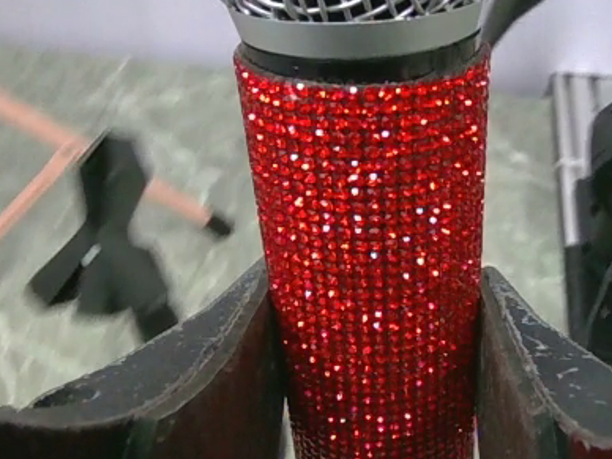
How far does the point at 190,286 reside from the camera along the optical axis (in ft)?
1.85

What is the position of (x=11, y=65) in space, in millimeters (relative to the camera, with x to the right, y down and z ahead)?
(-325, -185, 814)

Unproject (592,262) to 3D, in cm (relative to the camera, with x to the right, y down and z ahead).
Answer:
(22.9, 2.7, 51.9)

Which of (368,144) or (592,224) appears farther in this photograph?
(592,224)

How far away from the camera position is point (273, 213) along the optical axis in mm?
107

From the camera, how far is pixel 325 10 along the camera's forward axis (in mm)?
82

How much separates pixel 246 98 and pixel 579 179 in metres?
0.58

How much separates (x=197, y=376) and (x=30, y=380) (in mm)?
469

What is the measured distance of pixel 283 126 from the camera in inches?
3.77

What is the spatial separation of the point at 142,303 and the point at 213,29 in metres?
0.57

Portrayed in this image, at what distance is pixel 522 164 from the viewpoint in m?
0.64

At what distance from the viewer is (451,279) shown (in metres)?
0.11

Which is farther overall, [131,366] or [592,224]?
[592,224]

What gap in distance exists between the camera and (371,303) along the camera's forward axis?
0.11 metres

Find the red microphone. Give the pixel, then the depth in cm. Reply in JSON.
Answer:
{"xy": [365, 210], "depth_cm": 9.7}

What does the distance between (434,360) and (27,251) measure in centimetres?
55.1

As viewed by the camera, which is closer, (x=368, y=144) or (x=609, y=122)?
(x=368, y=144)

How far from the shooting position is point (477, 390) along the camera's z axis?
0.13 m
